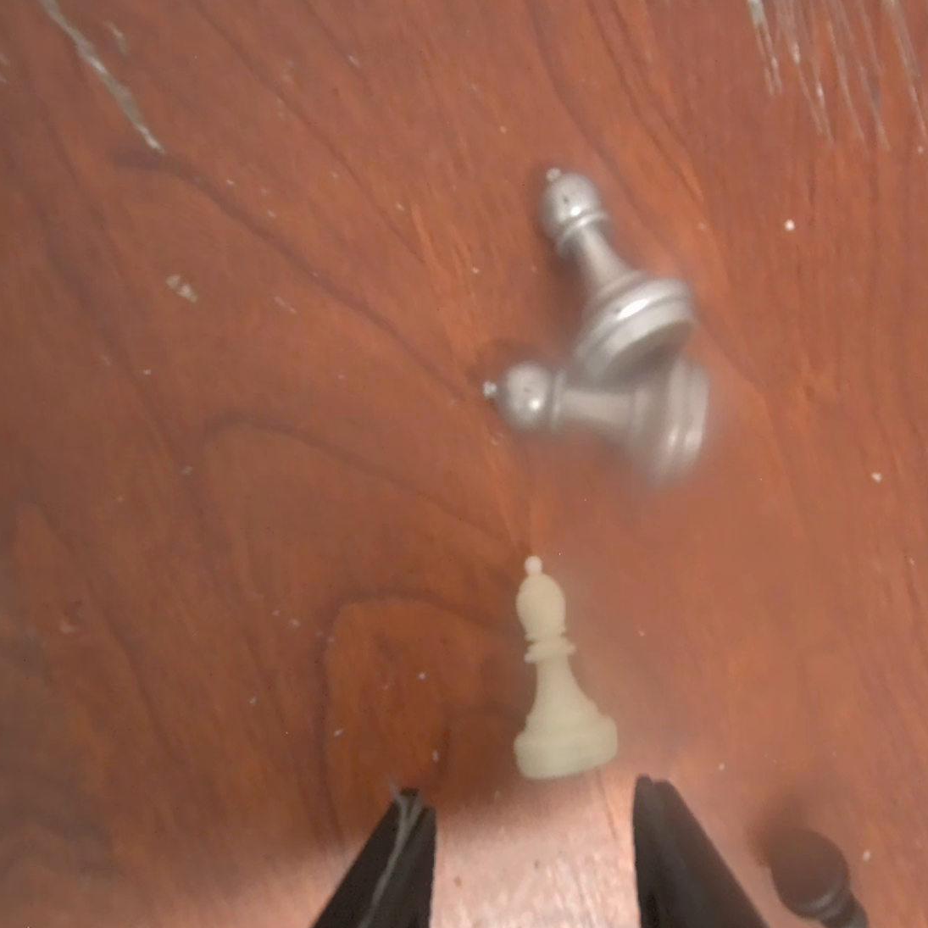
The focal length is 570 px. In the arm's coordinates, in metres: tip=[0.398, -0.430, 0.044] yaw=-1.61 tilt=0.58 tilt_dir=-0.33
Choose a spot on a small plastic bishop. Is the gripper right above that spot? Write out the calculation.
Small plastic bishop: at (553, 680)
Going straight down, the gripper lands at: (529, 764)
Error right in the picture ≈ 0.005 m
Error up in the picture ≈ 0.013 m
Picture right, in the arm's axes = (cos(yaw), sin(yaw)) = (cos(-1.61), sin(-1.61)) = (-0.039, -0.999)
Picture up, in the arm's axes = (-sin(yaw), cos(yaw)) = (0.999, -0.039)
Move = error right * picture right + error up * picture up = 0.005 * (-0.039, -0.999) + 0.013 * (0.999, -0.039) = (0.013, -0.006) m
Goal = tip + move = (0.398, -0.430) + (0.013, -0.006) = (0.411, -0.436) m
Distance to move = sqrt(0.013^2 + (-0.006)^2) = 0.014 m
Lined up (within 0.02 m)? 0.014 < 0.02, so yes
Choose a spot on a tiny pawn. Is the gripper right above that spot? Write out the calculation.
Tiny pawn: at (816, 884)
Going straight down, the gripper lands at: (529, 764)
Error right in the picture ≈ 0.067 m
Error up in the picture ≈ -0.034 m
Picture right, in the arm's axes = (cos(yaw), sin(yaw)) = (cos(-1.61), sin(-1.61)) = (-0.039, -0.999)
Picture up, in the arm's axes = (-sin(yaw), cos(yaw)) = (0.999, -0.039)
Move = error right * picture right + error up * picture up = 0.067 * (-0.039, -0.999) + (-0.034) * (0.999, -0.039) = (-0.037, -0.066) m
Goal = tip + move = (0.398, -0.430) + (-0.037, -0.066) = (0.361, -0.496) m
Distance to move = sqrt((-0.037)^2 + (-0.066)^2) = 0.076 m
Lined up (within 0.02 m)? 0.076 >= 0.02, so no
